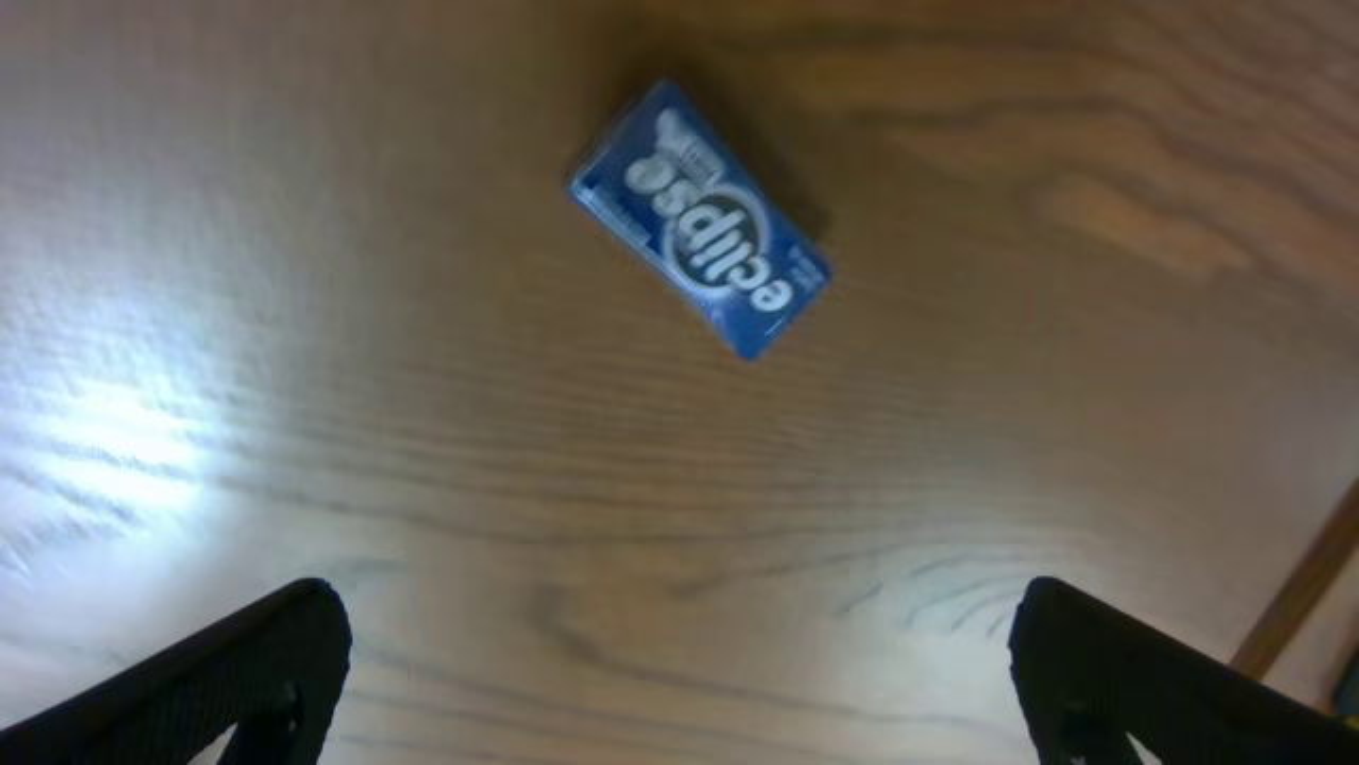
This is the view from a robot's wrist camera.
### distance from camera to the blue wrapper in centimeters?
18 cm

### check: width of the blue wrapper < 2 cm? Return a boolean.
false

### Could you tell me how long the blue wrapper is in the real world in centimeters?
8 cm

